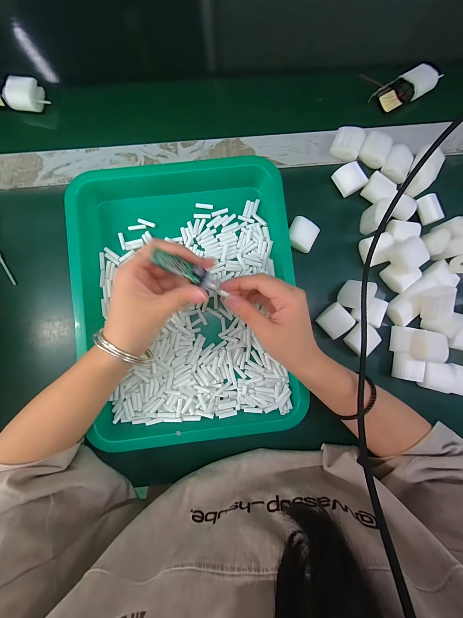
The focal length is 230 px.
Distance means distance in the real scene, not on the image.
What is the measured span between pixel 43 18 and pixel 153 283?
1034 millimetres

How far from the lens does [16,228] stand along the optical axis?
30.3 centimetres

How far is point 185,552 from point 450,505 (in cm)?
22.5

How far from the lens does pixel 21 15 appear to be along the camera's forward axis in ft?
2.131

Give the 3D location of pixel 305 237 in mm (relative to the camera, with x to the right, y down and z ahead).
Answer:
(94, -91, 296)

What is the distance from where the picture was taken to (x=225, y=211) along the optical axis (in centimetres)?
30.7

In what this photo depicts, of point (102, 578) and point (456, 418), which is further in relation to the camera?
point (456, 418)

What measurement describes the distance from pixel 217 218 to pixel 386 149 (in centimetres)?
23.9

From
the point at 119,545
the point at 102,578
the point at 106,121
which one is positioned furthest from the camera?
the point at 106,121

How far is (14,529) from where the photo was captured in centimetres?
18.6

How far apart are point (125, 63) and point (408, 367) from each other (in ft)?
3.979

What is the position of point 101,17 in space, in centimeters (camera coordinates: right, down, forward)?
(-39.7, -89.0, 71.0)

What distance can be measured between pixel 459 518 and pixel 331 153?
0.400 metres

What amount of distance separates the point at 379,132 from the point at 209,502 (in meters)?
0.486

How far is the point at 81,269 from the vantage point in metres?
0.275

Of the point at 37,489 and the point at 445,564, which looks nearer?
the point at 445,564

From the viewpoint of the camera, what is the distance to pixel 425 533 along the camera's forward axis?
6.79 inches

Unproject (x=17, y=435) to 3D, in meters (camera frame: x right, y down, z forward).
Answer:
(-0.203, 0.120, 0.221)

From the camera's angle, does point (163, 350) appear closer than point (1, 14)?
Yes

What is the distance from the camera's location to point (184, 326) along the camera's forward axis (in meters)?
0.294

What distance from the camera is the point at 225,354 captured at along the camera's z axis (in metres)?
0.294

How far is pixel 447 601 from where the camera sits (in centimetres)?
14.8

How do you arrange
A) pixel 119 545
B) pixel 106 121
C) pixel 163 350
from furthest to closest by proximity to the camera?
pixel 106 121 → pixel 163 350 → pixel 119 545
